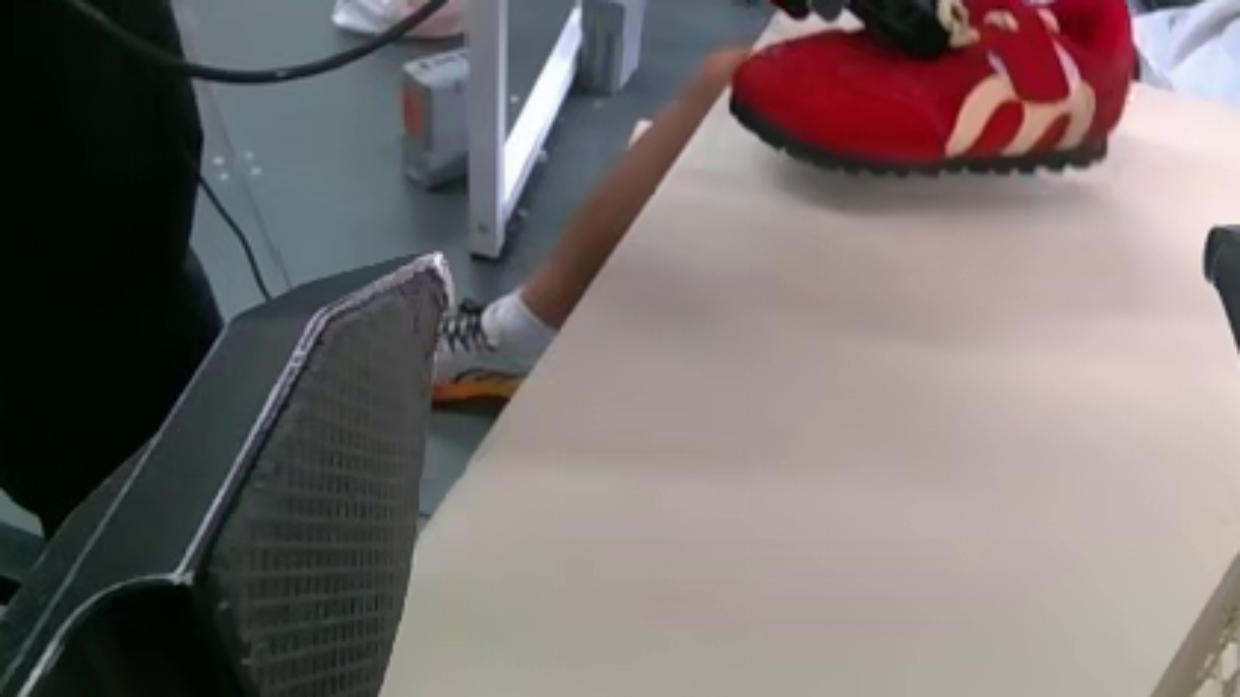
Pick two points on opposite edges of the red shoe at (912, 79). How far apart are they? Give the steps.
Physical size ≈ 16.3 cm
Endpoints: (736, 79), (1132, 79)
Size in pixels = 1132 − 736 = 396 px
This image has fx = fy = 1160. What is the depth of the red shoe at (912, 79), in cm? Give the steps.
Distance from the camera = focal length × physical size / size in pixels = 1160 × 16.3 / 396 = 47.7 cm
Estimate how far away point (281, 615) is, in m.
0.068
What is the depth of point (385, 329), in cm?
9.0
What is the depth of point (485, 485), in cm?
33.3
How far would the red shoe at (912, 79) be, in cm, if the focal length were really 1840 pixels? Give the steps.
Distance from the camera = focal length × physical size / size in pixels = 1840 × 16.3 / 396 = 75.7 cm
